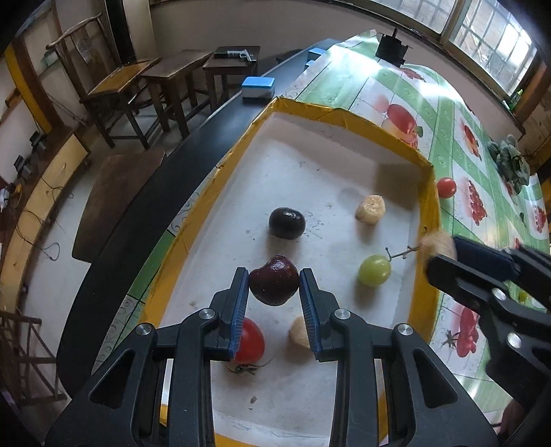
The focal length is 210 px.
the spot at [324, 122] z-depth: 196 mm
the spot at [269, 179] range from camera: 188 mm
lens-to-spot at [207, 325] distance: 72 mm
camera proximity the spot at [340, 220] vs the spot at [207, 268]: the spot at [207, 268]
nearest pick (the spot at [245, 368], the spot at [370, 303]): the spot at [245, 368]
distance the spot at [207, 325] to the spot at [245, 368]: 95 mm
